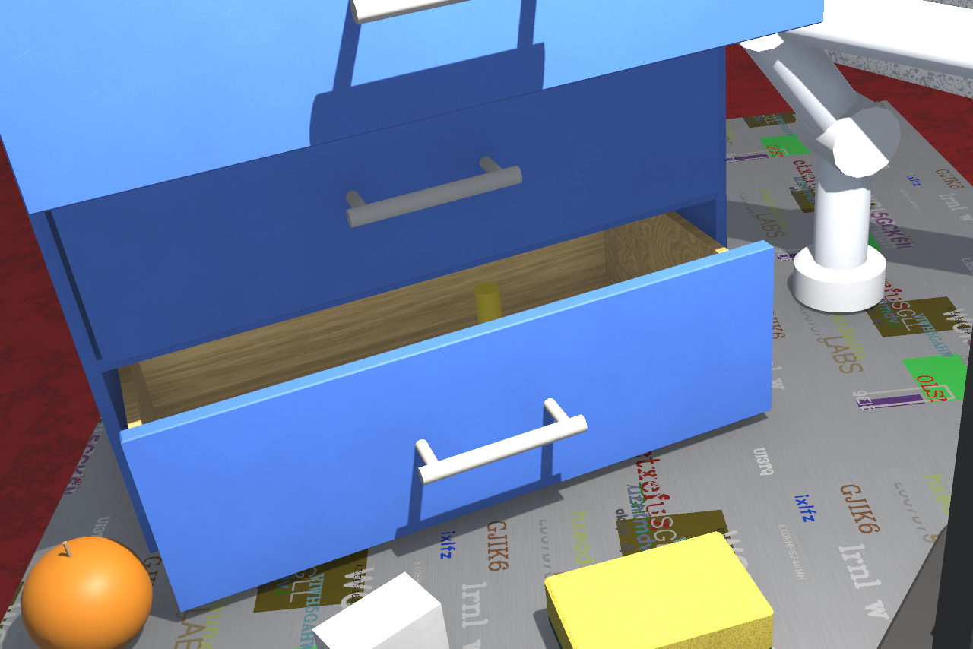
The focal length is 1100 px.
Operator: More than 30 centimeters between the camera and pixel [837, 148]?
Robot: Yes.
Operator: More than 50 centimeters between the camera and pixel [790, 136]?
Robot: Yes.
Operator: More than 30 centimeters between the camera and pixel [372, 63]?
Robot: Yes.
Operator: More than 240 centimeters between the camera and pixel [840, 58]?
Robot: Yes.
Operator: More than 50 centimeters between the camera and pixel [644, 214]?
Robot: Yes.
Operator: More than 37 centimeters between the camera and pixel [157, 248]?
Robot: Yes.
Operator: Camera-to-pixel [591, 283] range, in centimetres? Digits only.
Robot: 96.3
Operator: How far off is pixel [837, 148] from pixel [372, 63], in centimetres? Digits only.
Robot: 43.5
